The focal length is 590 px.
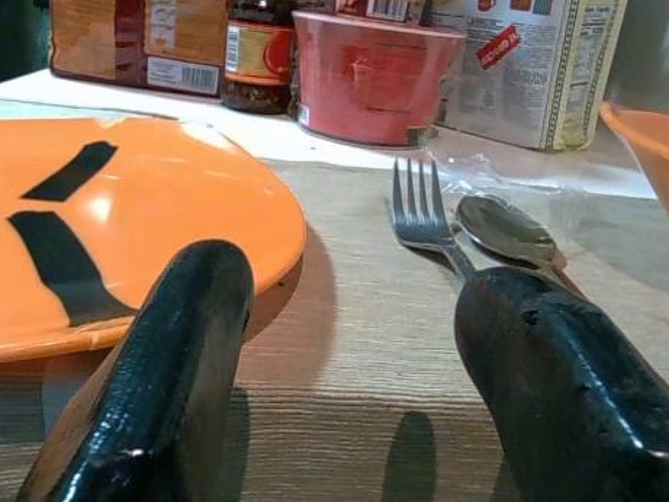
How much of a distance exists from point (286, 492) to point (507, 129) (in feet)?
1.391

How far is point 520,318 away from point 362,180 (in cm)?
26.0

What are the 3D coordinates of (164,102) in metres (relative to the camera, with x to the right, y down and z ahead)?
(-0.146, -0.127, 0.495)

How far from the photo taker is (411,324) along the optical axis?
19.0 cm

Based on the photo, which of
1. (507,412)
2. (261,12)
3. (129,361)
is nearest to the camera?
(129,361)

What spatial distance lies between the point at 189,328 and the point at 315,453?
0.319 feet

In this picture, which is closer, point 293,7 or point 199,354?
point 199,354

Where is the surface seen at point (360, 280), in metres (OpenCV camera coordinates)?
(0.009, 0.011, 0.213)

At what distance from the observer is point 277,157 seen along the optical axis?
378 millimetres

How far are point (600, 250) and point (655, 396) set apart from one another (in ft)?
0.764

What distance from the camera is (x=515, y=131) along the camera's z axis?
1.664 ft

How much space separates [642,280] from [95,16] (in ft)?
1.606

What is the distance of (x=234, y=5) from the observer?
479 mm

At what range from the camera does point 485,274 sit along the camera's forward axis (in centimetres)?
10.1

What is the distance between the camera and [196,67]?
53.5 cm

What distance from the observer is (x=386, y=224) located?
275 millimetres

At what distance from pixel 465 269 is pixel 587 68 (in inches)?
13.67

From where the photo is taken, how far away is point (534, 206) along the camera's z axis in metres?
0.328

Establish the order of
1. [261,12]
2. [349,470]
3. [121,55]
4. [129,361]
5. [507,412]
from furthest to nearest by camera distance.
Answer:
[121,55]
[261,12]
[349,470]
[507,412]
[129,361]

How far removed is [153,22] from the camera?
1.696 ft

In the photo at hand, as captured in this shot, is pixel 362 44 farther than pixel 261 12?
No

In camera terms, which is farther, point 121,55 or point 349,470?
point 121,55

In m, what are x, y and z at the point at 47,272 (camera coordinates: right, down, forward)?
(-0.089, 0.007, 0.178)
